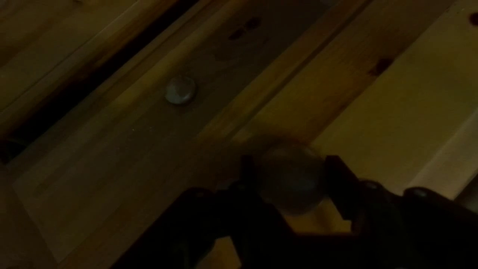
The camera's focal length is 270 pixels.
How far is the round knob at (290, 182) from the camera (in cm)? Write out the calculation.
Actual span: about 4.6 cm
Edges: (288, 143), (293, 215)
Apparent span = sqrt((293 - 288)^2 + (215 - 143)^2) = 72 px
Distance from the camera = focal length * actual span / apparent span = 270 * 4.6 / 72 = 17.2 cm
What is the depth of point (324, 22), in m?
0.23
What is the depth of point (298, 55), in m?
0.22
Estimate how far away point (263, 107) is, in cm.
20.9
